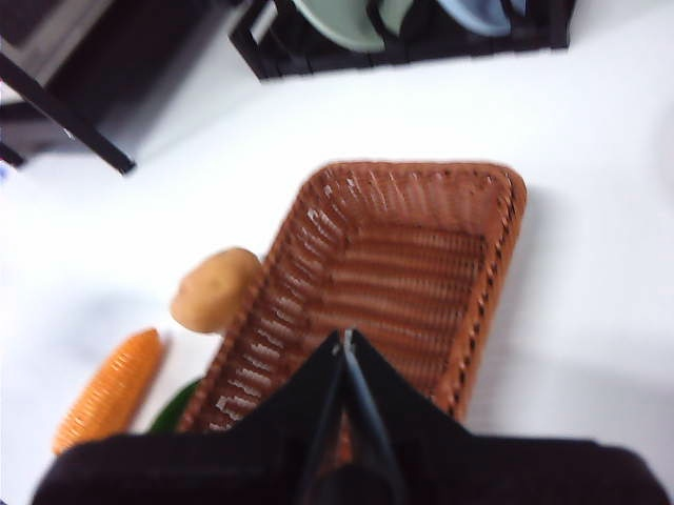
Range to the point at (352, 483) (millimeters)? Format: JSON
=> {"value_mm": 88}
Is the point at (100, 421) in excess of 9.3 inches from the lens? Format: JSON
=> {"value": true}
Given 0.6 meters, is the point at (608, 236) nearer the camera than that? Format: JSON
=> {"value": true}
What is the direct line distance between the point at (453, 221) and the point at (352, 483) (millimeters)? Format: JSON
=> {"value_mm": 323}
